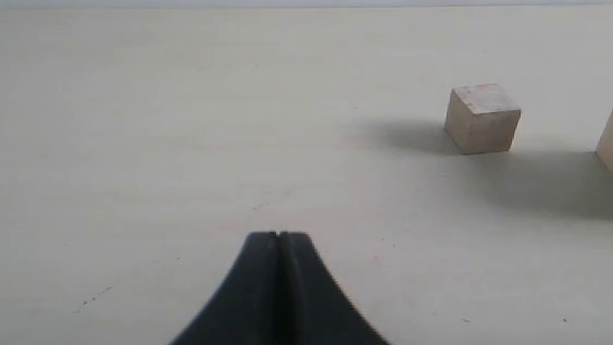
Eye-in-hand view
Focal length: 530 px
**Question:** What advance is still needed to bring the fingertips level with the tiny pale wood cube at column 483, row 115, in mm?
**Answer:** Roughly 285 millimeters

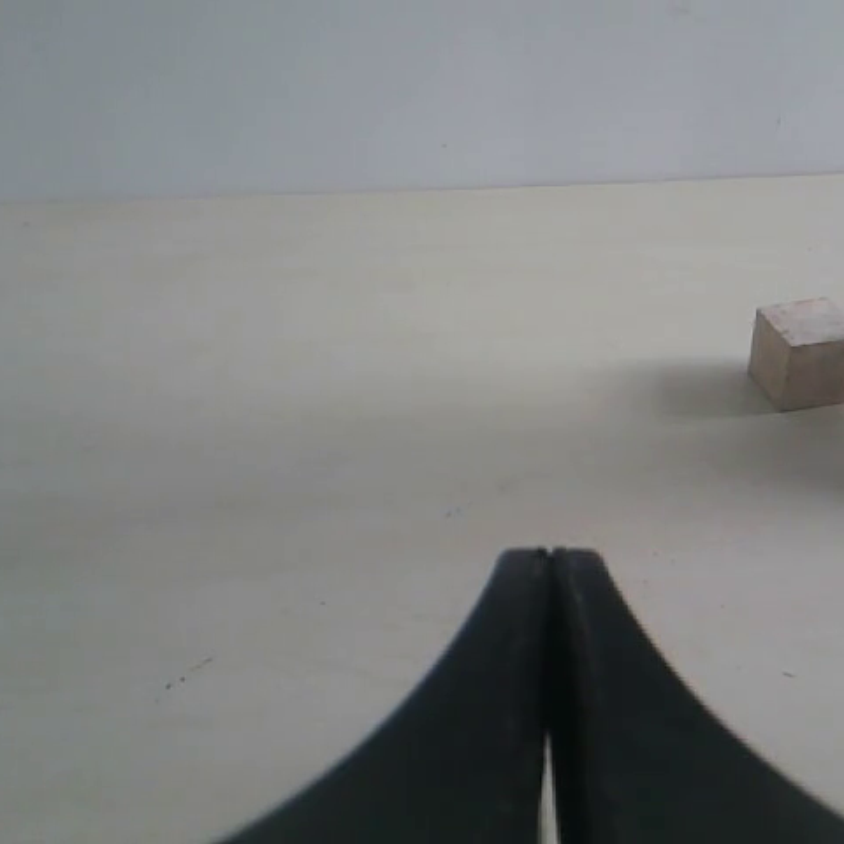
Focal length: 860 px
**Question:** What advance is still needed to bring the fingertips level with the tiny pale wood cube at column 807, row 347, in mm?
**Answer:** Roughly 295 millimeters

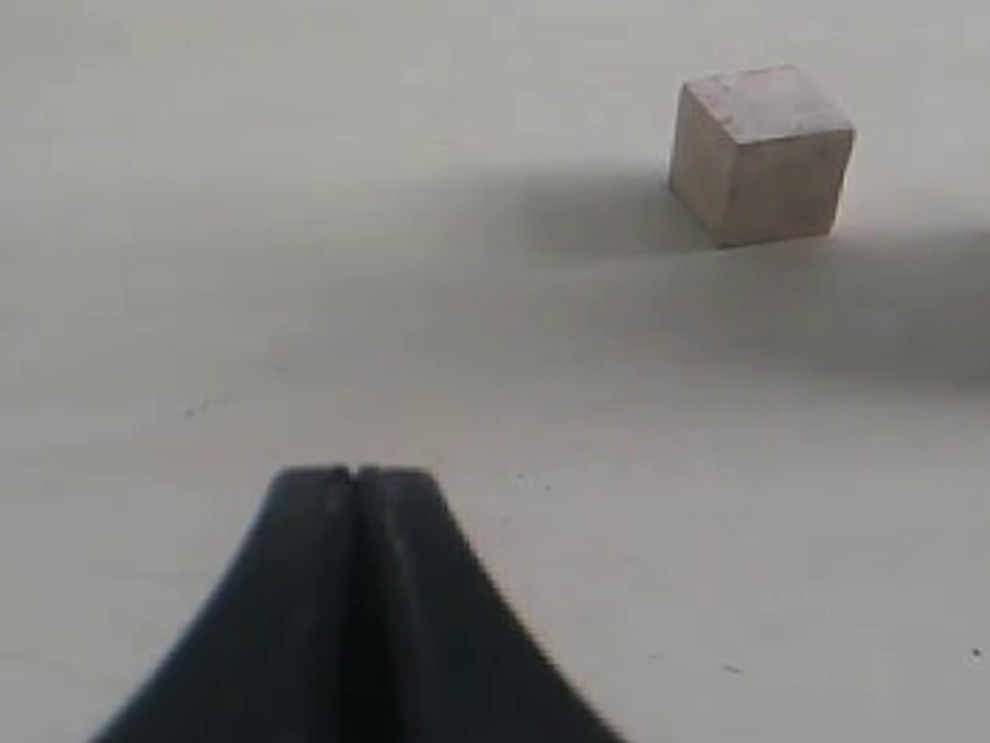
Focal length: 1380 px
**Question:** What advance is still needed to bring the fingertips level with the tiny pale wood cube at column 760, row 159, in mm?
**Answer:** Roughly 296 millimeters

